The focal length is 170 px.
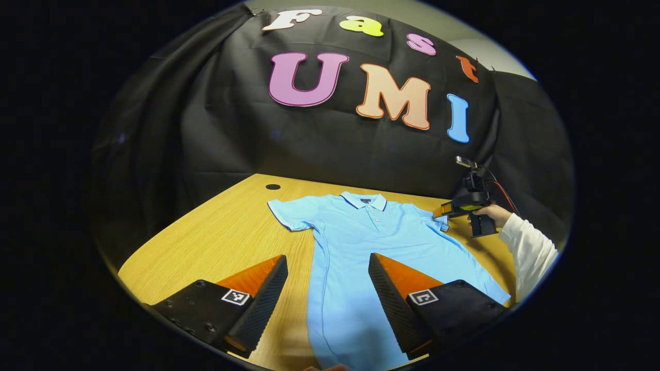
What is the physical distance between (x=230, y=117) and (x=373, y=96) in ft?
1.903

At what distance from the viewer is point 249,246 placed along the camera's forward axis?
26.4cm

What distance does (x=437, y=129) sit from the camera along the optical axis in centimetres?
57.5

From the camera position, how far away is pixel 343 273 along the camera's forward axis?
0.754 ft

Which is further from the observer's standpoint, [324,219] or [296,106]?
[296,106]

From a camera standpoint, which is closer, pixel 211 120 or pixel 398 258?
pixel 398 258

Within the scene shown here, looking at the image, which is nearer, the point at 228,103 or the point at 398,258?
the point at 398,258

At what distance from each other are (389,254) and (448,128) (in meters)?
0.702

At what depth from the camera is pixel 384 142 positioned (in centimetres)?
60.5

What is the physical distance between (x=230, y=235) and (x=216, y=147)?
497 millimetres

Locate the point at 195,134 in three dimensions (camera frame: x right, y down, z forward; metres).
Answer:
(-0.599, -0.280, 0.508)

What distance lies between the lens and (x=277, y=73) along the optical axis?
1.563ft

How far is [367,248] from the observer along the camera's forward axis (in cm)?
29.7

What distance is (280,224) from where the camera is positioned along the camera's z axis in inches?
13.80

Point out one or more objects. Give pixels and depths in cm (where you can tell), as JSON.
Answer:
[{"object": "counter", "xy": [221, 242], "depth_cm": 25.0}, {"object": "white cuff", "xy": [525, 247]}]

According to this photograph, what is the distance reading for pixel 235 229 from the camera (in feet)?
0.990

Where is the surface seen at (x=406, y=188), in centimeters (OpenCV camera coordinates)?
(33.5, -0.7, 67.3)

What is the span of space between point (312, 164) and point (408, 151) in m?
0.401
